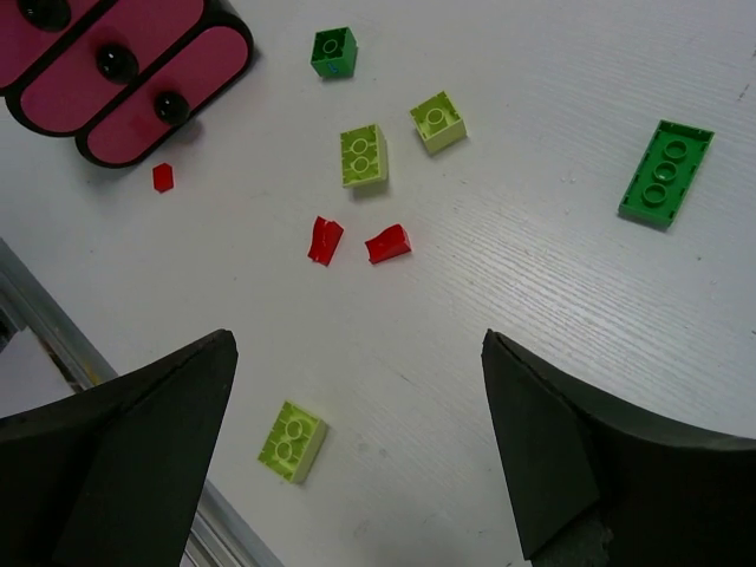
<question>How long is the pulled-out pink drawer at column 216, row 56, as best you can tell? I need it in cm.</question>
<answer>around 18.7 centimetres</answer>
<question>So how long's the small dark green lego at column 678, row 147? I need it in cm.</question>
<answer>around 6.5 centimetres</answer>
<question>check: width of the small dark green lego at column 678, row 147 < 2 centimetres?</question>
<answer>no</answer>
<question>5.7 centimetres: is the drawer knob at column 171, row 106 wider than that?</question>
<answer>no</answer>
<question>How far does the drawer knob at column 171, row 106 lie from the point of view of this shot? I need it in cm.</question>
<answer>around 41.5 centimetres</answer>
